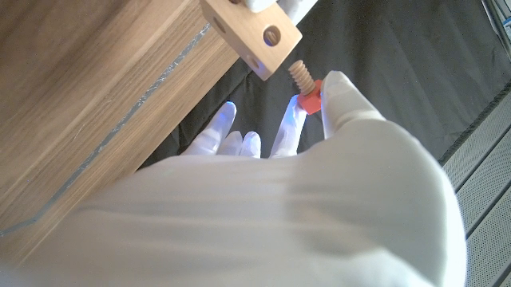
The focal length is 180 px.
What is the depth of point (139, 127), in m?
0.36
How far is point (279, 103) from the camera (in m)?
0.58
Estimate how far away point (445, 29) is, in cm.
65.0
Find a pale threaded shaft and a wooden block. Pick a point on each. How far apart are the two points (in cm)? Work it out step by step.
Pale threaded shaft: pixel (299, 71), depth ~ 11.9 cm
Wooden block: pixel (261, 34), depth ~ 11.0 cm
Offset in the image plane ~ 3.1 cm
Depth offset = 11.9 - 11.0 = 0.9 cm
Distance = sqrt(offset in the image plane**2 + depth offset**2) = sqrt(3.1**2 + 0.9**2) = 3.2 cm
